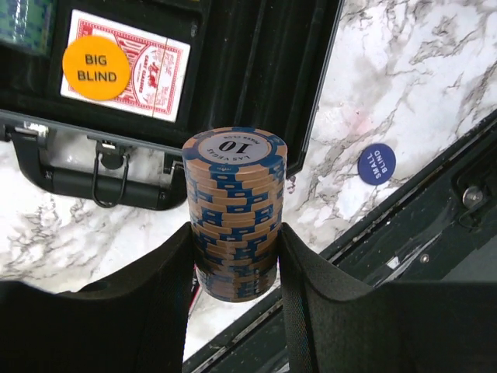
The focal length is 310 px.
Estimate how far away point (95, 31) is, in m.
0.23
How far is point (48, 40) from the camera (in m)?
0.23
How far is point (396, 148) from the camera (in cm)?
35.1
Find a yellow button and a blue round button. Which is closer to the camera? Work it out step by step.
Yellow button: pixel (95, 65), depth ≈ 23.7 cm
Blue round button: pixel (377, 163), depth ≈ 34.4 cm
Compare the depths: 23.7 < 34.4
Answer: yellow button
